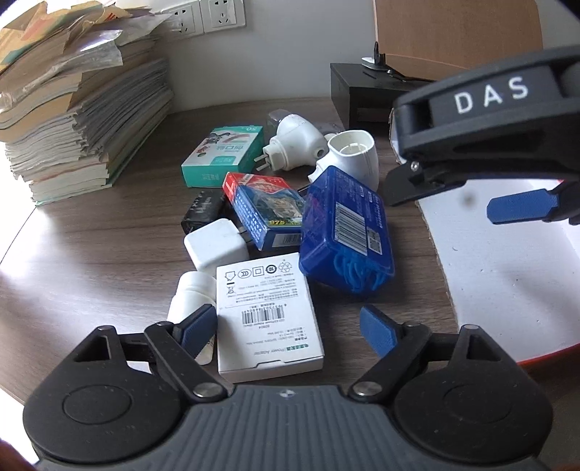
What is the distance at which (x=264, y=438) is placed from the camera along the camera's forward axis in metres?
0.04

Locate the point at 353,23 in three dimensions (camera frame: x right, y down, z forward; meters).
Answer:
(0.126, -0.436, 0.379)

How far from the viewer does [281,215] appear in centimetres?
20.5

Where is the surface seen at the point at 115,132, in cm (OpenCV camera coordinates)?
(-25.6, -17.0, 31.3)

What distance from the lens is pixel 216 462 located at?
0.04 m

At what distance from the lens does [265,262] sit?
173 mm

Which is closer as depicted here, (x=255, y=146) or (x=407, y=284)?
(x=407, y=284)

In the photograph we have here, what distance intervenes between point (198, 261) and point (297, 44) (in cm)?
47.8

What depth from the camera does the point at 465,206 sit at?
0.24 metres

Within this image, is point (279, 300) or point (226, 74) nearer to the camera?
point (279, 300)

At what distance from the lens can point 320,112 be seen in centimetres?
43.0

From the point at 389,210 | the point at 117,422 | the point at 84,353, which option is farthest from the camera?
the point at 389,210

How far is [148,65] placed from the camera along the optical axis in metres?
0.37

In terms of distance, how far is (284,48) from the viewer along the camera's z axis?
0.43 meters

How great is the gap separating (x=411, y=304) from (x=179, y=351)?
16.2cm

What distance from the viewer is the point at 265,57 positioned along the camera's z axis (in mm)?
443

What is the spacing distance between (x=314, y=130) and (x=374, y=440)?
28.1 centimetres

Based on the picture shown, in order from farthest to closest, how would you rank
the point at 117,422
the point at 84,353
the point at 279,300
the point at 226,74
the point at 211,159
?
the point at 226,74 → the point at 211,159 → the point at 279,300 → the point at 84,353 → the point at 117,422

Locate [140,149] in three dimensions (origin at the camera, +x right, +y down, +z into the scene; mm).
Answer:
(-259, -172, 400)

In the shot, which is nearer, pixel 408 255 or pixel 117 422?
pixel 117 422

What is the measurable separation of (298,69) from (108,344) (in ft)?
1.83

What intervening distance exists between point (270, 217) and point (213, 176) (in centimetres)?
12.1
